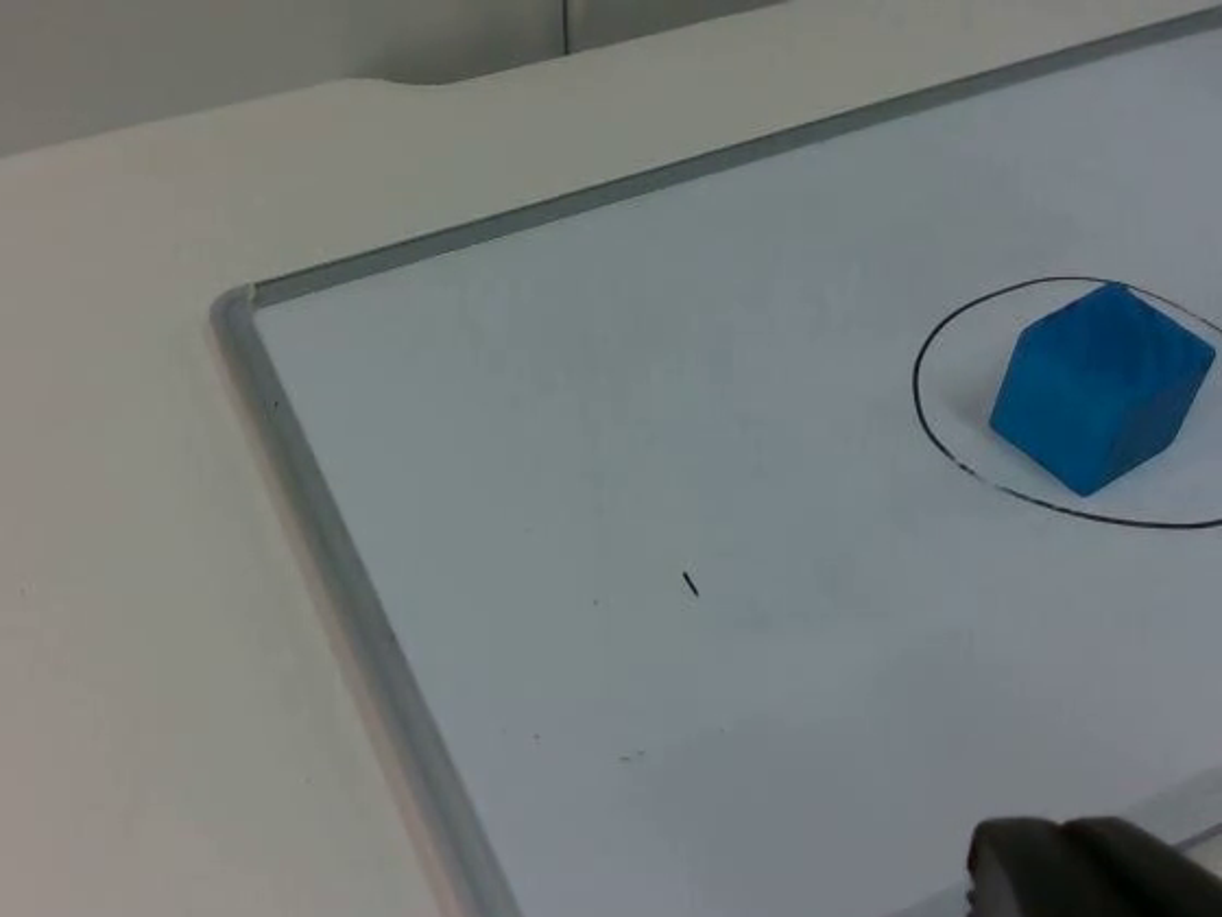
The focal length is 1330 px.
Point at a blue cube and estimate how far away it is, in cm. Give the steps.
Position in the image: (1107, 372)
Opposite edges: (1019, 336), (1172, 438)
Size in pixels = √((1172 - 1019)² + (438 - 336)²) = 184 px
Real size ≈ 7.0 cm
Distance = focal length × real size / size in pixels = 1330 × 7.0 / 184 = 50.6 cm
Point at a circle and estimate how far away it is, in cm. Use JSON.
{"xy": [1170, 492], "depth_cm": 50.4}
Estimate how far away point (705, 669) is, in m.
0.462
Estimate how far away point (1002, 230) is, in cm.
61.5
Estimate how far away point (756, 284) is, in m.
0.596
